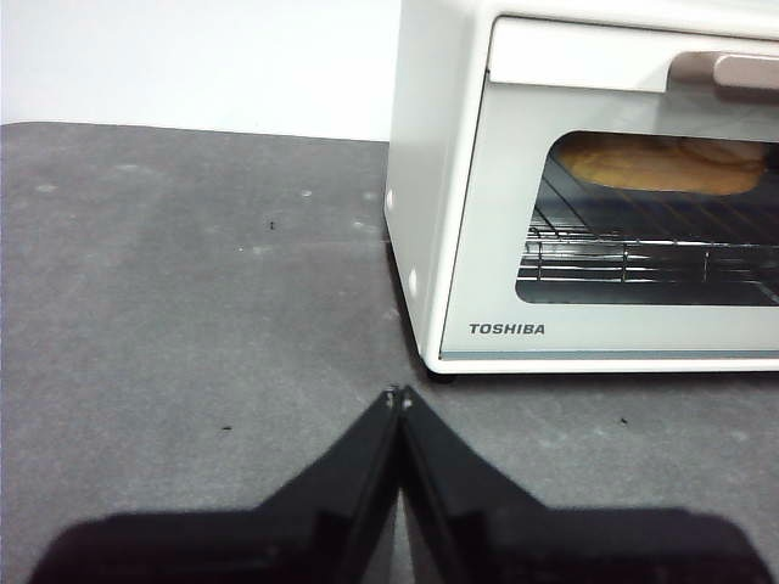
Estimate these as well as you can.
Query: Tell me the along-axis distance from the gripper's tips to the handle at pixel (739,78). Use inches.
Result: 4.6 in
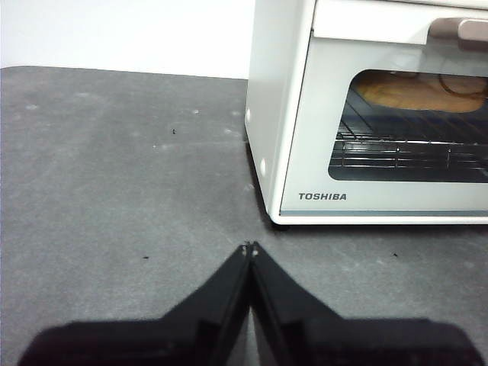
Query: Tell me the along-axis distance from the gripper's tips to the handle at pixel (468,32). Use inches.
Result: 4.5 in
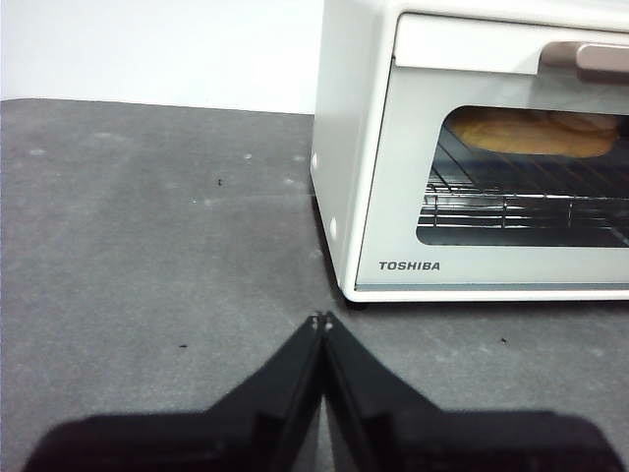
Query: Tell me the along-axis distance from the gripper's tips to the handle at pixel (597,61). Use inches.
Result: 4.6 in
